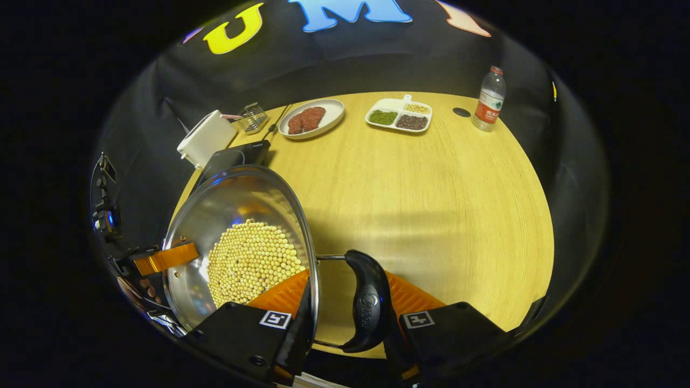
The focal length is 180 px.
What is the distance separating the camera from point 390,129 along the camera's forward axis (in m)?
0.374

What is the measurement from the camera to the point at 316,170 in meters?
0.362

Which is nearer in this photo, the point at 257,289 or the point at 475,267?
the point at 257,289

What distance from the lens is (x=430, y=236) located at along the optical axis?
8.88 inches

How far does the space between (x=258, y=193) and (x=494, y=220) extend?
35.2 cm

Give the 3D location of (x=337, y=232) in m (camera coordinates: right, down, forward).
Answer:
(-0.015, 0.063, 0.274)

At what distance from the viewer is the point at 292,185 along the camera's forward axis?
358 mm

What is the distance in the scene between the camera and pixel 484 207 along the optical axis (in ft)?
0.725

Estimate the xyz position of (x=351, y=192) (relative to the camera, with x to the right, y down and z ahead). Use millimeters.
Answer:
(10, -13, 311)

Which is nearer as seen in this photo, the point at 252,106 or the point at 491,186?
the point at 491,186

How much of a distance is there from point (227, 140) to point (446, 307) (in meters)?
0.775

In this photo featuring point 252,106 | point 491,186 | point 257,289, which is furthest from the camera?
point 252,106

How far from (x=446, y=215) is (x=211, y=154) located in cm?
71.7

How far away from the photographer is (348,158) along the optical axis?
35.7 cm

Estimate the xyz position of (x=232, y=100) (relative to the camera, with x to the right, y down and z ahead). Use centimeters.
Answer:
(-53.4, -52.1, 55.2)

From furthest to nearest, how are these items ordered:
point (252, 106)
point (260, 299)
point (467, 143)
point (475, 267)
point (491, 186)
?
point (252, 106)
point (467, 143)
point (491, 186)
point (475, 267)
point (260, 299)

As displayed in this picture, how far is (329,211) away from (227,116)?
0.539 metres

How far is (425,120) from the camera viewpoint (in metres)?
0.346

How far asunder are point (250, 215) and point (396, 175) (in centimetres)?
25.3

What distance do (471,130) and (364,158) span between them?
0.294 meters

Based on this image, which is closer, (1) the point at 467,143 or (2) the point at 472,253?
(2) the point at 472,253

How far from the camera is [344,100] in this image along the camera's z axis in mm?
510

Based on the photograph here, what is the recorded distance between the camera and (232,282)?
0.543 feet
